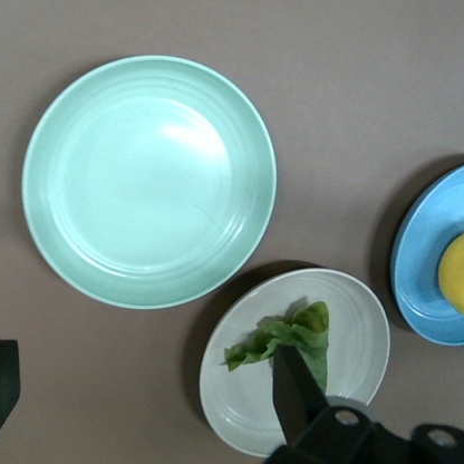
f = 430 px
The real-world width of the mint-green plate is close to 197 mm.
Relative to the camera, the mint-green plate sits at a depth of 352 mm.
